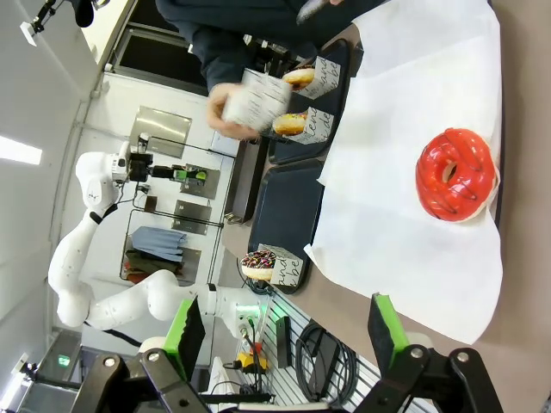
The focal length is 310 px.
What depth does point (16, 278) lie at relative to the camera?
232.7 centimetres

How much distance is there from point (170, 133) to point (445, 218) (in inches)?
149.62

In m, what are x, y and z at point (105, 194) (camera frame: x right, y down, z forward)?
(-0.509, -0.053, 0.834)

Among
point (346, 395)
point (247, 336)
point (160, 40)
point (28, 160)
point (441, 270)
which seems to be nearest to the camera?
point (441, 270)

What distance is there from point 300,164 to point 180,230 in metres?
3.282

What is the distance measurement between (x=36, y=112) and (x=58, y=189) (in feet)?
3.701

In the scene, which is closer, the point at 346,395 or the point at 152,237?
the point at 346,395

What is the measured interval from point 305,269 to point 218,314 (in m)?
0.621

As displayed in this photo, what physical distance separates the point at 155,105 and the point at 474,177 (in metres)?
3.915

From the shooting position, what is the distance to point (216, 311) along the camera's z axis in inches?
40.65

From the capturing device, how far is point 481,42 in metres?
0.253

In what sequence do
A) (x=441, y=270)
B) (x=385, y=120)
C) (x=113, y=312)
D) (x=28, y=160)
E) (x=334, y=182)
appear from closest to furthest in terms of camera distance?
(x=441, y=270), (x=385, y=120), (x=334, y=182), (x=113, y=312), (x=28, y=160)

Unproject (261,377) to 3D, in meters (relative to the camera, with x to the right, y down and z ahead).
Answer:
(-0.048, 0.533, 0.912)

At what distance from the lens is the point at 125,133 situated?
11.349 feet

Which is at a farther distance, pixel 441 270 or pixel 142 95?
pixel 142 95

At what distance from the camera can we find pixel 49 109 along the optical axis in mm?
2430

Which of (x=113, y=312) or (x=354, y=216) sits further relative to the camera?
(x=113, y=312)

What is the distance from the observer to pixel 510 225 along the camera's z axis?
223 millimetres

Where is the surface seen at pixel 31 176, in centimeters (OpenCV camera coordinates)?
(-243.0, -35.6, 240.4)

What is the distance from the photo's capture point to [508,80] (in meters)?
0.233

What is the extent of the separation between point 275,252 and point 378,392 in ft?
1.745

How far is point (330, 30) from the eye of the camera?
2.091ft

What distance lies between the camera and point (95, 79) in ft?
10.617
